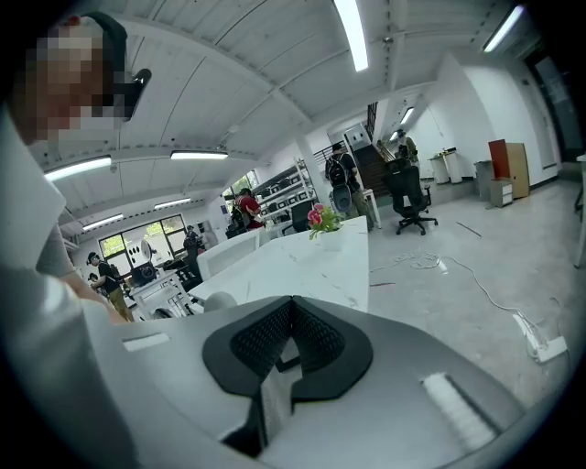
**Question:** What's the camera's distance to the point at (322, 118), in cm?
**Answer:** I'd estimate 273 cm.

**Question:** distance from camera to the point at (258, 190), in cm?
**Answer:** Roughly 383 cm.

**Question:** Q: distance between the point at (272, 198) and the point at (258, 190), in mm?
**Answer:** My estimate is 542 mm.

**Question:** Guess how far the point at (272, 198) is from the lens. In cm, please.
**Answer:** Depth: 363 cm.

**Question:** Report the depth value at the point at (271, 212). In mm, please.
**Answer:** It's about 3803 mm away.

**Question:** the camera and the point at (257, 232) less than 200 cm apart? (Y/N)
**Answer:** Y.

